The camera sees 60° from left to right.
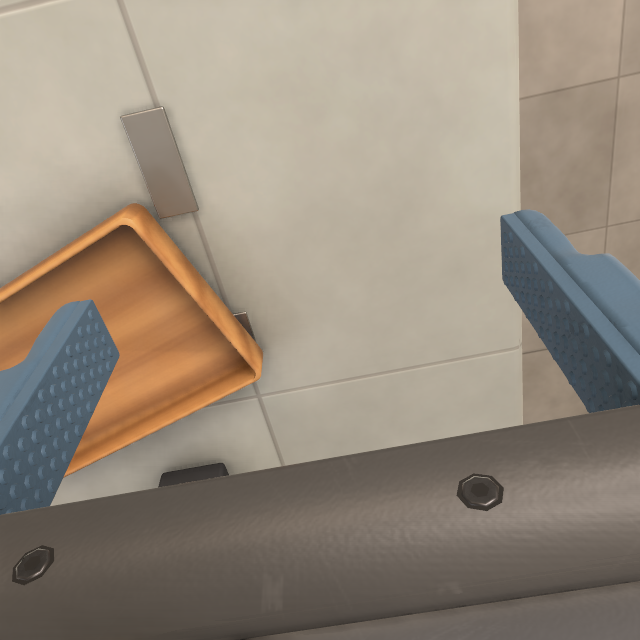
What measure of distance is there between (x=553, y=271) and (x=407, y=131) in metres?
0.26

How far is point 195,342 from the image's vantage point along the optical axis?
0.42m

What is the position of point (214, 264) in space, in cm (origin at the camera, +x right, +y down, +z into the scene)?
(-7.5, -3.9, 39.2)

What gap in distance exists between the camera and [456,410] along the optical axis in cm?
47.5

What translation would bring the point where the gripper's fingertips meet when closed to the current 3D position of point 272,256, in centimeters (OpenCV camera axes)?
(-2.8, -3.6, 23.8)

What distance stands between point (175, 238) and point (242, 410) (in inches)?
6.37

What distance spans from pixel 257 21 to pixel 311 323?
0.21m

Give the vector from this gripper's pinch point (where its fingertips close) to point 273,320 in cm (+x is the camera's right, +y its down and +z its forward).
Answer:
(-2.9, 0.9, 26.7)

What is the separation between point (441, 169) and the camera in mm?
361

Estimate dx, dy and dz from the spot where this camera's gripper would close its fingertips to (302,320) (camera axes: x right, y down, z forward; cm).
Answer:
(-0.7, 0.9, 26.8)

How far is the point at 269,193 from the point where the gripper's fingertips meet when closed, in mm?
228

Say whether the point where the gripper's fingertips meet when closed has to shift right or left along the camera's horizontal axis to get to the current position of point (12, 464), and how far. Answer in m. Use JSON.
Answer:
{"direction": "left", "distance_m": 0.054}

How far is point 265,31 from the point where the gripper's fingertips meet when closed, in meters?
0.23

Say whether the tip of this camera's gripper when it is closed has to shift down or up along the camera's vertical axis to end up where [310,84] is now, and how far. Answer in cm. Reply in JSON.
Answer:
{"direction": "up", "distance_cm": 13.3}

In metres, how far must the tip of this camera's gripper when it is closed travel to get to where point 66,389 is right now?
0.06

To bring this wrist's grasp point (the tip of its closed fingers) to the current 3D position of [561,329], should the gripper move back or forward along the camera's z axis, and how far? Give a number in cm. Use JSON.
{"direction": "back", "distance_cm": 3.9}

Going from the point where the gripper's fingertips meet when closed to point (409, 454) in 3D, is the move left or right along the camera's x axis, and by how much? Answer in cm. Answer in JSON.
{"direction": "right", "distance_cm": 1.7}

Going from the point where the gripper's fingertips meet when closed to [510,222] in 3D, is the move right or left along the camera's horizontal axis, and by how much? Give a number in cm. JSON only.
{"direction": "right", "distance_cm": 5.4}

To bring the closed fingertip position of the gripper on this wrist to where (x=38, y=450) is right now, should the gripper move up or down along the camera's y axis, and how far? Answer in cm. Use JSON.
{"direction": "down", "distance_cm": 3.6}

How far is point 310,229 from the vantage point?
1.248 ft
